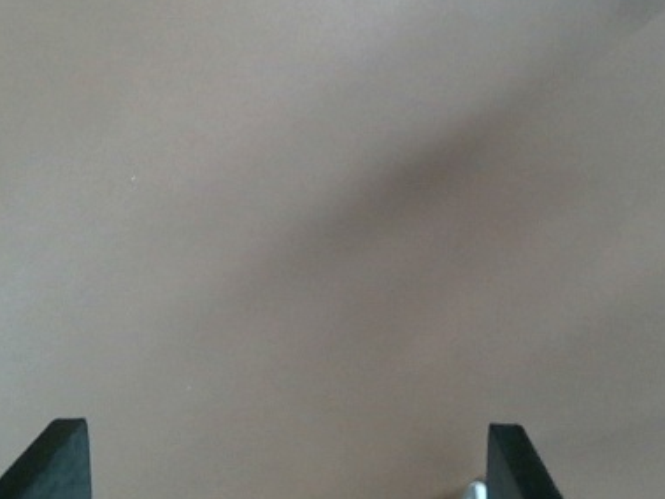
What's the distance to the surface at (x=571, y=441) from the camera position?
20 in
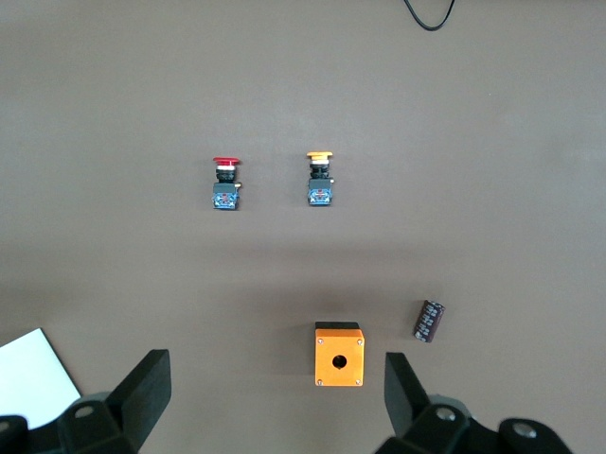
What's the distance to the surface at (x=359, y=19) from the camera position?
22 in
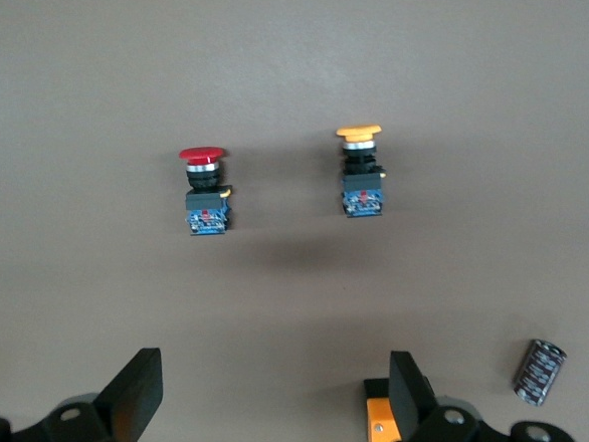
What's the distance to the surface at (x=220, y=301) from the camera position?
16 in
